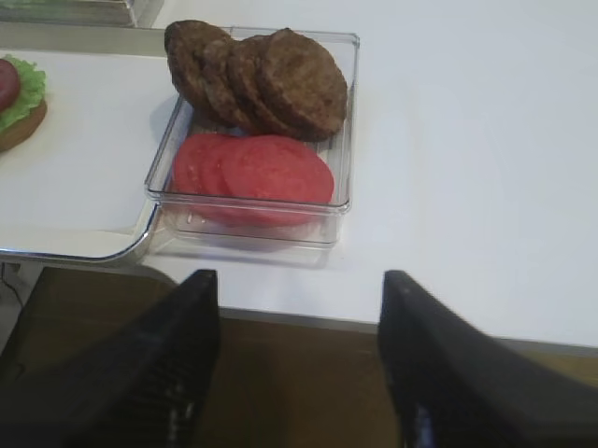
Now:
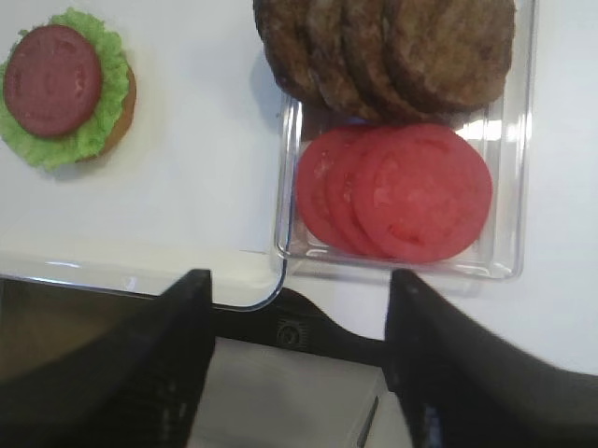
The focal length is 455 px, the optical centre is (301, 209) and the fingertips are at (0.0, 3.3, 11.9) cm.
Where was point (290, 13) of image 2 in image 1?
[191, 43]
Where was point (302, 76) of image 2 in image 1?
[193, 79]
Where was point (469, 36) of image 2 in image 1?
[315, 89]
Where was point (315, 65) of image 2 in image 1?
[204, 75]
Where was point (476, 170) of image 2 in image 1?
[321, 169]
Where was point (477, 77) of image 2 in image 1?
[322, 112]
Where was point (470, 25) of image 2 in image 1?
[316, 82]
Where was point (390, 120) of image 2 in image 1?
[257, 126]
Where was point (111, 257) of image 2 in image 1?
out of view
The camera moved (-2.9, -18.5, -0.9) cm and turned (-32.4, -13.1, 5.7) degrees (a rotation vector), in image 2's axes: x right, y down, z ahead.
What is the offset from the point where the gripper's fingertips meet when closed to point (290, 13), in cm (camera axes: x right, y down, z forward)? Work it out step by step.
Match in image 1: (191, 43)
Lens distortion: small
Without the rotation = (191, 43) rotated by (32.4, 13.1, -5.7) degrees = (232, -346)
Shift in y = -346 − 13 = -359 px
Pixels from centre = -346 − 209 = -555 px
Depth = (focal length × move down − pixels from centre × move ahead) ÷ shift = (455 × (-18.5) − (-555) × (-0.9)) ÷ (-359) = (-8417.5 − 499.5) ÷ (-359) = -8917 ÷ (-359) = 24.8 cm
Right of the camera = (x − centre x) × depth ÷ focal length = (290 − 301) × 24.8 ÷ 455 = -0.6 cm
Down from the camera = (y − centre y) × depth ÷ focal length = (13 − 209) × 24.8 ÷ 455 = -10.7 cm
Offset = (right, down, depth) − fingertips = (-0.6, -10.7, 24.8) − (0.0, 3.3, 11.9) = (-0.6, -14.0, 12.9) cm
Between the fingers? no
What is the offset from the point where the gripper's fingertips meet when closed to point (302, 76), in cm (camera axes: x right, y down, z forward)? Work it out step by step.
Match in image 1: (193, 79)
Lens distortion: small
Without the rotation = (193, 79) rotated by (32.4, 13.1, -5.7) degrees = (246, -274)
Shift in y = -274 − 76 = -350 px
Pixels from centre = -274 − 209 = -483 px
Depth = (focal length × move down − pixels from centre × move ahead) ÷ shift = (455 × (-18.5) − (-483) × (-0.9)) ÷ (-350) = (-8417.5 − 434.7) ÷ (-350) = -8852.2 ÷ (-350) = 25.3 cm
Right of the camera = (x − centre x) × depth ÷ focal length = (302 − 301) × 25.3 ÷ 455 = 0.1 cm
Down from the camera = (y − centre y) × depth ÷ focal length = (76 − 209) × 25.3 ÷ 455 = -7.4 cm
Offset = (right, down, depth) − fingertips = (0.1, -7.4, 25.3) − (0.0, 3.3, 11.9) = (0.1, -10.7, 13.4) cm
Between the fingers? no
